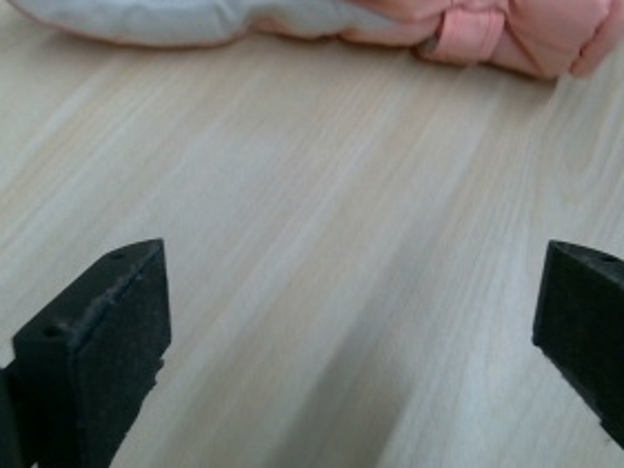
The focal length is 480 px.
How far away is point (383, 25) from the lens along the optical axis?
17.2cm

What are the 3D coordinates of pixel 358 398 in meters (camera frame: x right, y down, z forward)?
(0.013, 0.044, 0.130)

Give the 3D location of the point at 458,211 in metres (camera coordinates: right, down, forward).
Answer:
(0.049, -0.007, 0.160)

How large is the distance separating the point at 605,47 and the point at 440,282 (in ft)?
0.338

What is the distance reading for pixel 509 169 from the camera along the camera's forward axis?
17.1cm

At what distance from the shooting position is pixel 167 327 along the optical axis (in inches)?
3.52

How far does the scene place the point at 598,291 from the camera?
7.9cm

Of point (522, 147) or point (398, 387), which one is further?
point (522, 147)

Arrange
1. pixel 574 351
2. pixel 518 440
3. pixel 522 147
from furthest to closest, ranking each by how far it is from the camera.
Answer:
1. pixel 522 147
2. pixel 518 440
3. pixel 574 351

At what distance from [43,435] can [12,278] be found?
0.272 ft

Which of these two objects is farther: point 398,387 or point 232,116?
point 232,116

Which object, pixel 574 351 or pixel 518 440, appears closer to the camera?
pixel 574 351

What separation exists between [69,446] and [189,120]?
0.386 ft

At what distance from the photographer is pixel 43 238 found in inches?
5.34

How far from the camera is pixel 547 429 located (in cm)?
13.4

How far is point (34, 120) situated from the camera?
15.1 cm

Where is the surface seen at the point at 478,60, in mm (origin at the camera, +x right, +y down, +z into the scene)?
(63, -66, 184)

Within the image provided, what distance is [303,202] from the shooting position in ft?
0.502

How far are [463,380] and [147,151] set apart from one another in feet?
0.386

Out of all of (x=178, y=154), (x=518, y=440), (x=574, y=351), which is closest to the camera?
(x=574, y=351)

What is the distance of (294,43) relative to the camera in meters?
0.181

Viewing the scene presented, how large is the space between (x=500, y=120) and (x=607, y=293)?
11.8cm

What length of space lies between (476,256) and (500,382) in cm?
3.9
